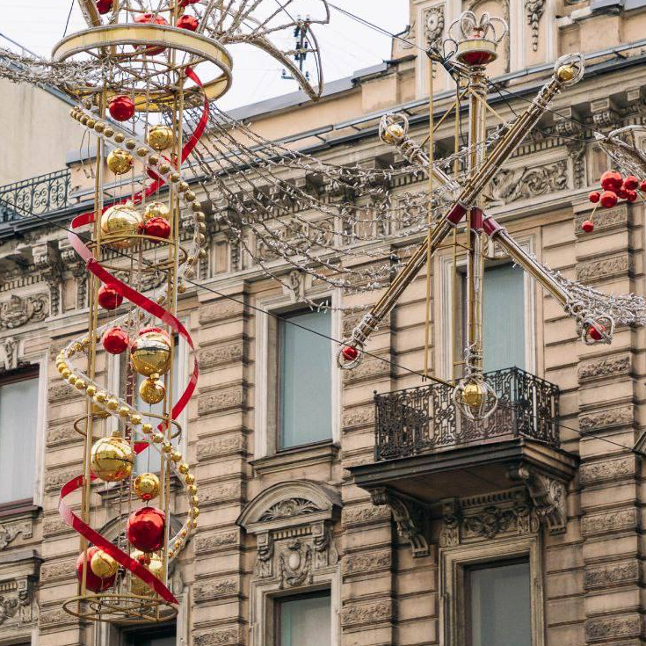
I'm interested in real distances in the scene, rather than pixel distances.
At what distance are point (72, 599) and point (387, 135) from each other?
519 centimetres

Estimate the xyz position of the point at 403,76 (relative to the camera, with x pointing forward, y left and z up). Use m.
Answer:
(27.73, -0.92, 2.81)

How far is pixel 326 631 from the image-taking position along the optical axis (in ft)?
87.3

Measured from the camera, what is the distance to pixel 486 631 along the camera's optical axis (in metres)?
25.6

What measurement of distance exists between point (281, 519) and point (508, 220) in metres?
4.13

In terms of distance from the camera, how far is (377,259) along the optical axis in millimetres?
26783

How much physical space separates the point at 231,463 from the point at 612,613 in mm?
5181

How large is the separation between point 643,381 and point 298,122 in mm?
5741

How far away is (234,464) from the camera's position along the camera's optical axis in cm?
2742

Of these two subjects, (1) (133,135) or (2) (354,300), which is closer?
(1) (133,135)

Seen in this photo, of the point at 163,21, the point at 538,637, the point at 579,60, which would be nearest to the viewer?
the point at 163,21

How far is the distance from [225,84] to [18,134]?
25.6 m

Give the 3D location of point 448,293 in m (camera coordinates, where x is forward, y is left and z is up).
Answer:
(26.73, -1.38, 0.32)

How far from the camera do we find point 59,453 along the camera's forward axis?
2902 centimetres

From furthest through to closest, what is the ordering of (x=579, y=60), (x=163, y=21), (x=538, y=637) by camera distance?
(x=538, y=637) → (x=579, y=60) → (x=163, y=21)

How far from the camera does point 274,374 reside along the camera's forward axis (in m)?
27.8

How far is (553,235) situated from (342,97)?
3.45 metres

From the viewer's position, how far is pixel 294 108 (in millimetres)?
28398

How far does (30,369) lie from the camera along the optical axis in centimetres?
3000

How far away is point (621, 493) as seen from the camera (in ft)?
80.6

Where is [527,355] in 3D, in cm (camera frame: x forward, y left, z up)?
(2589, -218, -35)

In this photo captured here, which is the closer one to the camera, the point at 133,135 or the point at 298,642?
the point at 133,135
